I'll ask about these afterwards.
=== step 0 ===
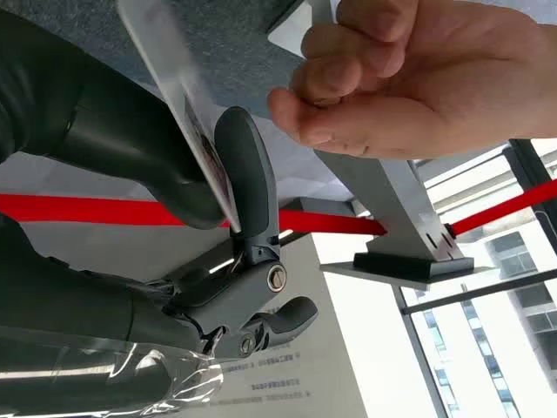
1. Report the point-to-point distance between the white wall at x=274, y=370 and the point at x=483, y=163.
2.35 m.
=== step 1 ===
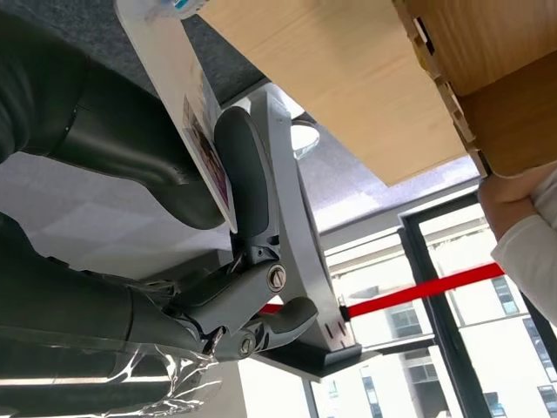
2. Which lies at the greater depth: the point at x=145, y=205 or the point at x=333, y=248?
The point at x=333, y=248.
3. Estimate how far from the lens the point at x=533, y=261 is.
0.72 m.
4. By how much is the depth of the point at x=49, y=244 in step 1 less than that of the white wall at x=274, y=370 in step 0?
0.72 m.
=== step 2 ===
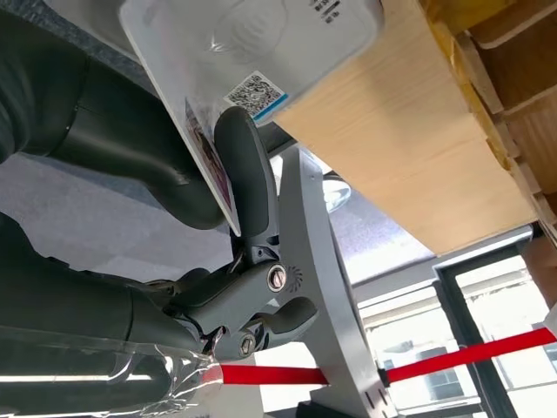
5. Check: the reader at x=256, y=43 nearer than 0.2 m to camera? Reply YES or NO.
YES.
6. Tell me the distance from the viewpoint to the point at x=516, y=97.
0.14 m.
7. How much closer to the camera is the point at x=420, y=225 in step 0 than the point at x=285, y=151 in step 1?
0.37 m.
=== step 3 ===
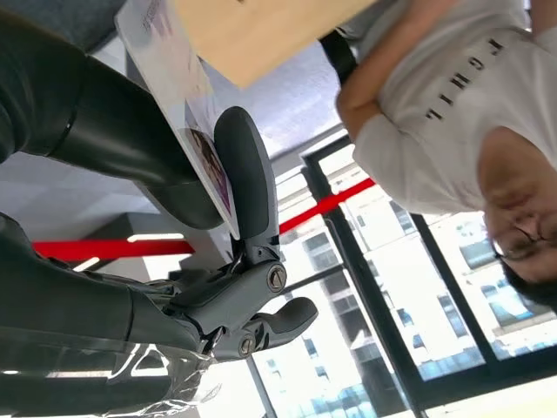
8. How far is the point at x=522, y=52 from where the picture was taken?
0.73 m.
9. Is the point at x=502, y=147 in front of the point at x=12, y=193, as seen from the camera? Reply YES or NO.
YES.
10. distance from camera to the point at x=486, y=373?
2.96 m.
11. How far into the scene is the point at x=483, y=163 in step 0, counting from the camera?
3.12 m.
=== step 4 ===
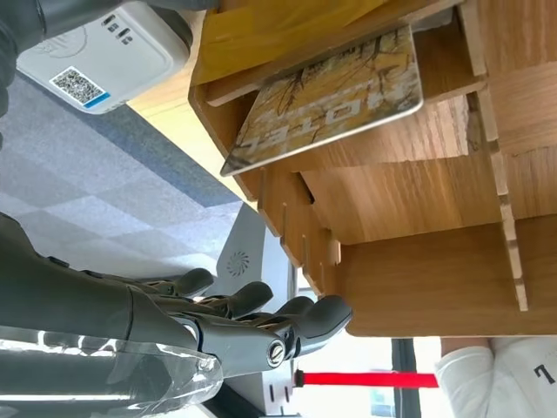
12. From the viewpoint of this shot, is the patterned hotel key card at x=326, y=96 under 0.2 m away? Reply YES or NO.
YES.
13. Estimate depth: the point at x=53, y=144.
1.58 m.
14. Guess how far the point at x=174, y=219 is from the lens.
2.21 m.
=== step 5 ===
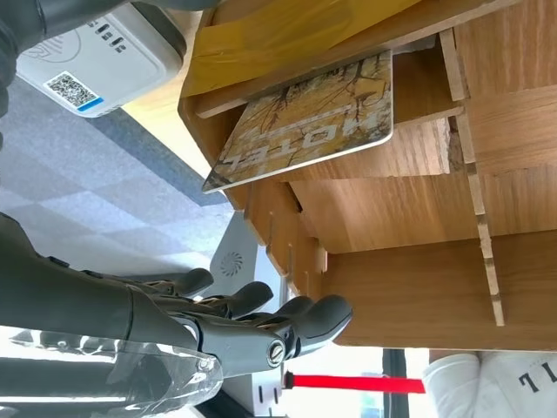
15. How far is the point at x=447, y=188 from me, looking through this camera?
0.20 m.
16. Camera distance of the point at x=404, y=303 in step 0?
3.51 m.
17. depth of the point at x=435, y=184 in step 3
0.76 m.
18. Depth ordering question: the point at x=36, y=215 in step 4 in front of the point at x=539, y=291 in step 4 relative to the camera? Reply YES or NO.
NO.
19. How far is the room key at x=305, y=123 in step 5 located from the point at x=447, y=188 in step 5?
0.12 m.
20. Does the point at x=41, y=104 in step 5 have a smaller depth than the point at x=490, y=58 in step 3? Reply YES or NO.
NO.
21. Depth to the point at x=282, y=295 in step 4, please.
1.40 m.
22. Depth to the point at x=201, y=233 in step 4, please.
2.37 m.
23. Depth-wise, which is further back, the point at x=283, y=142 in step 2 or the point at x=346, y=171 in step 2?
The point at x=283, y=142 in step 2.
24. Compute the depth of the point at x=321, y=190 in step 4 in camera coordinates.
0.22 m.
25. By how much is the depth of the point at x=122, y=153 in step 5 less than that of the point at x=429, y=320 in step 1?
1.62 m.
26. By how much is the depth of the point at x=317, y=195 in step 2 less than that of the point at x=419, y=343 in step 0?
1.90 m.
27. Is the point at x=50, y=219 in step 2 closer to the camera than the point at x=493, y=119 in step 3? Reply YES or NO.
NO.
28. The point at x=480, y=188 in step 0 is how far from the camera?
3.19 m.
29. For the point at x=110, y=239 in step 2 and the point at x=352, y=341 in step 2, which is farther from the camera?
The point at x=110, y=239 in step 2.
